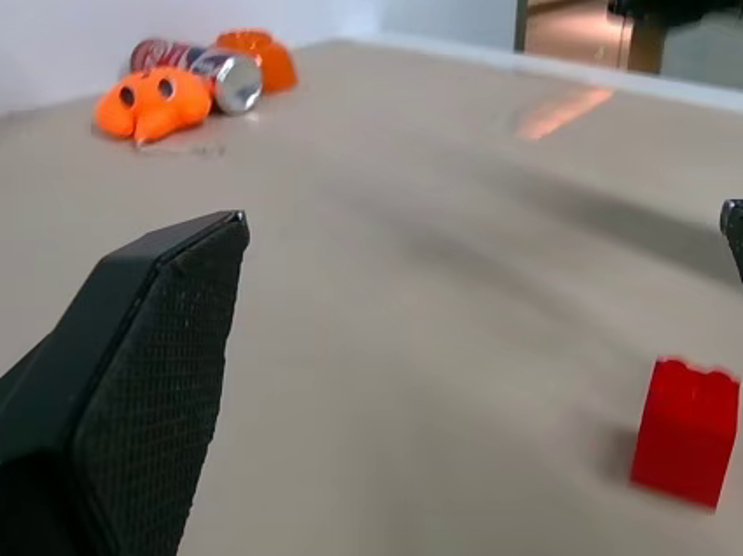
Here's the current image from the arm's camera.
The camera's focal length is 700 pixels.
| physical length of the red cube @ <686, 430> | 4.6 centimetres |
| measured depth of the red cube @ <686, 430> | 23.1 centimetres |
